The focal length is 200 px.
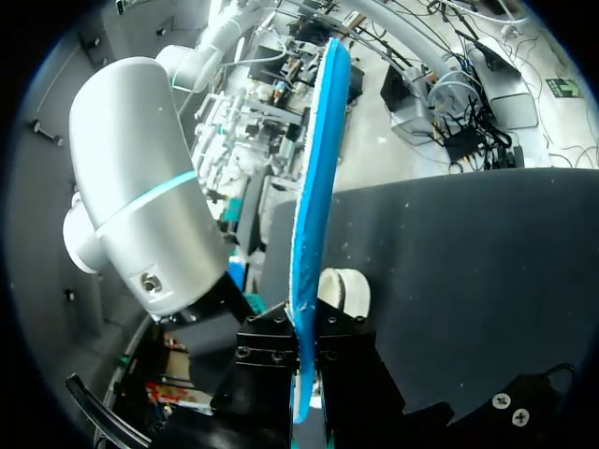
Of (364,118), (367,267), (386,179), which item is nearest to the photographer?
(367,267)

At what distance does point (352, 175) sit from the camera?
5.321 ft

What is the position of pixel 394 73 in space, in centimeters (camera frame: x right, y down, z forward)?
(44.5, -78.8, 68.2)

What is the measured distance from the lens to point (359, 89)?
1.682 meters

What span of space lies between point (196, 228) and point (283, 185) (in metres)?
1.405

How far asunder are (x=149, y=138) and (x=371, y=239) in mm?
295

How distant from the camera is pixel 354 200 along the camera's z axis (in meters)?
0.352

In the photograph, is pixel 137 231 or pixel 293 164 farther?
pixel 293 164

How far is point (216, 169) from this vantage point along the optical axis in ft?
8.120

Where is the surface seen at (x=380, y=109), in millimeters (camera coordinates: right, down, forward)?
(649, -1047, 1399)

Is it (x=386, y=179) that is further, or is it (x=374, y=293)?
(x=386, y=179)

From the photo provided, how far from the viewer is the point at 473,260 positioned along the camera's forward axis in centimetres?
14.2

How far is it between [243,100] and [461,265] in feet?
6.585

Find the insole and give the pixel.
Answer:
(317, 168)

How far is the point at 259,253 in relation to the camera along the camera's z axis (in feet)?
4.865

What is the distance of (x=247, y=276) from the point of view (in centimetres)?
147.3

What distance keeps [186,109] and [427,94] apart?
4984 mm

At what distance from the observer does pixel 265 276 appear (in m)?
0.787
